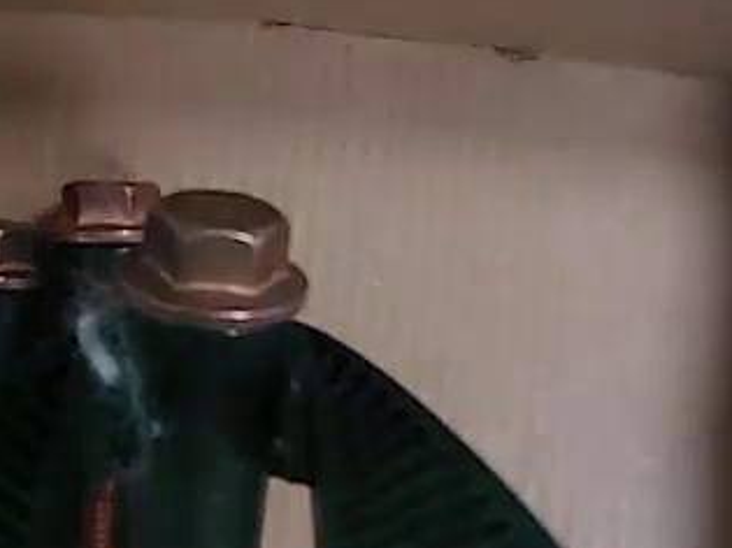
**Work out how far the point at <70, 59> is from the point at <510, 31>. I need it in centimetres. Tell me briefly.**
Close to 7.0 centimeters.

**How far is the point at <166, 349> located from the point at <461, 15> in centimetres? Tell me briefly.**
My estimate is 6.9 centimeters.

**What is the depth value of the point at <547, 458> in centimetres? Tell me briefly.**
I'd estimate 17.4 centimeters.

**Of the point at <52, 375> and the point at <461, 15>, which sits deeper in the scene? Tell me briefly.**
Farther: the point at <461, 15>

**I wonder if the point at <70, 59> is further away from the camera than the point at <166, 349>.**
yes

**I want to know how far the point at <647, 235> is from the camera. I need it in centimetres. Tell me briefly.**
Looks like 17.5 centimeters.

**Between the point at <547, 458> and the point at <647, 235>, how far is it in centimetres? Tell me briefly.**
Approximately 3.9 centimeters.

